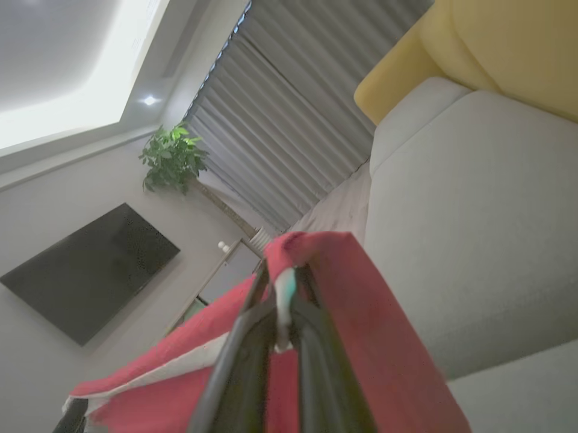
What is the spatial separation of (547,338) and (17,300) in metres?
2.77

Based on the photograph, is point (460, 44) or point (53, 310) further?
point (53, 310)

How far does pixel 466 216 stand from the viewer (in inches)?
22.53

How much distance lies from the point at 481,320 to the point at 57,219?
119.94 inches

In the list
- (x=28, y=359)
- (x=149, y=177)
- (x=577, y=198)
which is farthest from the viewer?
(x=149, y=177)

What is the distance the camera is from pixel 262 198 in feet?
14.01

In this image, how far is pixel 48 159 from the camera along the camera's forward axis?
8.827ft

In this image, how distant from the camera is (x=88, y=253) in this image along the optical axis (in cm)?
236.8

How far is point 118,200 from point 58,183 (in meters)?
0.52

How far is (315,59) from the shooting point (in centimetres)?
332.7

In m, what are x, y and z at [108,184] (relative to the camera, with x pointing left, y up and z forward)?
(1.838, 0.322, 2.994)

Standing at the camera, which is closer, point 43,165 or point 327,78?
point 43,165

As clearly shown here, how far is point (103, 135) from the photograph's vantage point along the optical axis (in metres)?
3.25

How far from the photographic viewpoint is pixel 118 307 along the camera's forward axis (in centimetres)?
225.6

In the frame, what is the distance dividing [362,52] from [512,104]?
2.73 m

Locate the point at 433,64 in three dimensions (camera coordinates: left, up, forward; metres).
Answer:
(-1.056, 1.107, 2.250)

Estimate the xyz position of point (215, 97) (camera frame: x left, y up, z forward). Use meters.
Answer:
(0.929, 1.492, 3.829)

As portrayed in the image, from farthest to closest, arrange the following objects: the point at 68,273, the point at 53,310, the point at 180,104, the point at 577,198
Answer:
the point at 180,104, the point at 68,273, the point at 53,310, the point at 577,198

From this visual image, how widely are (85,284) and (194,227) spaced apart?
133.0cm

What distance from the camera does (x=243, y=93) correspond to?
370.7 cm

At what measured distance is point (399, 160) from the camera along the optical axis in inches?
47.73

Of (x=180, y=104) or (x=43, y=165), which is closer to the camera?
(x=43, y=165)

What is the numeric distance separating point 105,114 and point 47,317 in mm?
2111
